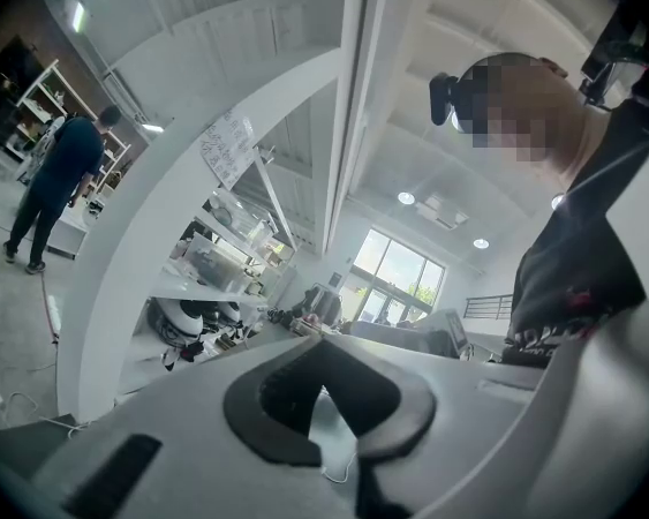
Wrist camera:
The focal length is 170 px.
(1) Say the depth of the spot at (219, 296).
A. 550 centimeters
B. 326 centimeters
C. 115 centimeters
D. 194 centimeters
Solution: C
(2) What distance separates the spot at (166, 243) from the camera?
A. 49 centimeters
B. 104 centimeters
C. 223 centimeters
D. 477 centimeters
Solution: A
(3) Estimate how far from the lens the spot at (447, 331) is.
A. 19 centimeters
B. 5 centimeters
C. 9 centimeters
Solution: A
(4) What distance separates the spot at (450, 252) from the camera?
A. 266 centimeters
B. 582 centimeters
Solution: B
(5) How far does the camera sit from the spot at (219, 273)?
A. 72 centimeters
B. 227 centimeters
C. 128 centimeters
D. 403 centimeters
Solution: C
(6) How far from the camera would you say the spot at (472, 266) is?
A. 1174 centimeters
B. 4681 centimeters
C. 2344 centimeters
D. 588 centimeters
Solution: D
